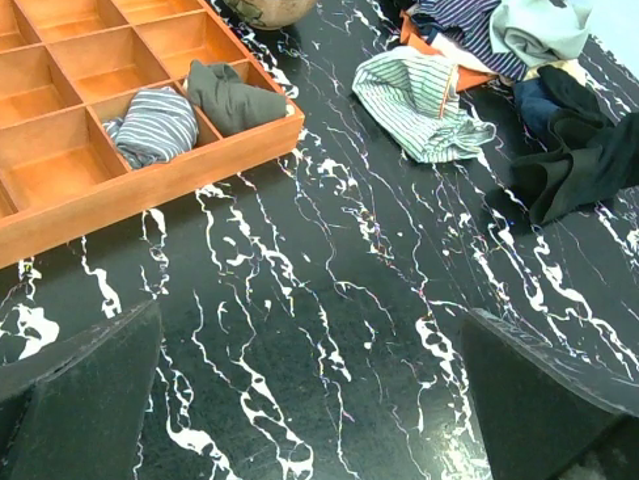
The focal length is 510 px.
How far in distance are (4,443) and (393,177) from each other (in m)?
0.495

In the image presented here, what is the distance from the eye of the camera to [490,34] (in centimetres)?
64.2

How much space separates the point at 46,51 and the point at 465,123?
1.404ft

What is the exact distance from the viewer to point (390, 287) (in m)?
0.463

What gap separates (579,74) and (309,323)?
559mm

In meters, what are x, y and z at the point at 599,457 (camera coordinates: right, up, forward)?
(0.043, -0.033, 0.077)

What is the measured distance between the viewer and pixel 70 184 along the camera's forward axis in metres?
0.434

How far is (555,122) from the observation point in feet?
1.932

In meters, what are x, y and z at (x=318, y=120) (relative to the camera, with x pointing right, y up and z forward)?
(-0.001, 0.131, 0.562)

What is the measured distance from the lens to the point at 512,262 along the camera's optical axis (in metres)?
0.517

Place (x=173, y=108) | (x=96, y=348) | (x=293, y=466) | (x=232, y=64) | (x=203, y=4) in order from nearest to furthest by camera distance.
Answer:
1. (x=96, y=348)
2. (x=293, y=466)
3. (x=173, y=108)
4. (x=232, y=64)
5. (x=203, y=4)

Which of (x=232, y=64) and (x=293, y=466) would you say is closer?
(x=293, y=466)

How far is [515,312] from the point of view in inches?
19.01

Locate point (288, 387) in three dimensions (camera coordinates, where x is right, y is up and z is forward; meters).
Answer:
(-0.024, -0.114, 0.390)

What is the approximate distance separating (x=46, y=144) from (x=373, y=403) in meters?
0.348

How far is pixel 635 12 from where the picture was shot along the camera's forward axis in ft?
2.660

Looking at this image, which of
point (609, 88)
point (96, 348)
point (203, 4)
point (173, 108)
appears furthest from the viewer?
point (609, 88)

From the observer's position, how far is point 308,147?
21.07 inches

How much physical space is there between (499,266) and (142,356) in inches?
17.40

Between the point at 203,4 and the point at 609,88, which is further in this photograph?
the point at 609,88

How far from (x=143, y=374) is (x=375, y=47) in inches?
24.10

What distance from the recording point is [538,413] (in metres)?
0.097

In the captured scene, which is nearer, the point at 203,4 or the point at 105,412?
the point at 105,412
